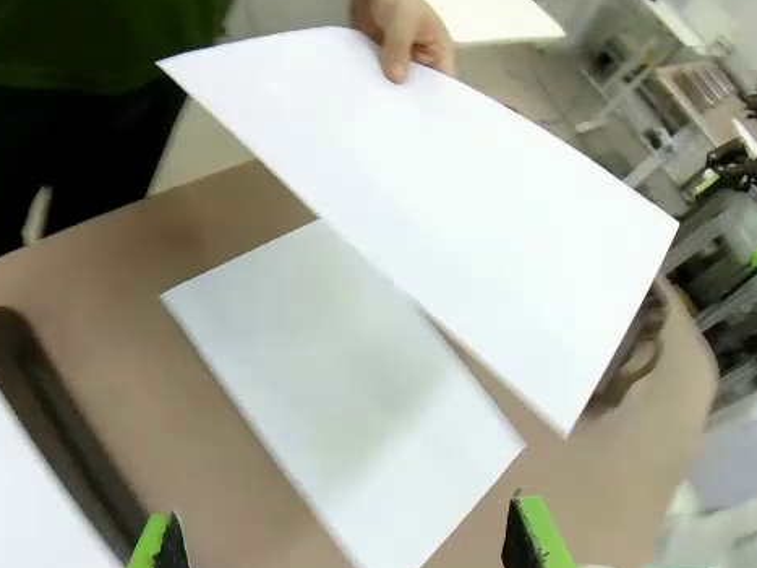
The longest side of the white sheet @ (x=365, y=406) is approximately 29.2 cm.
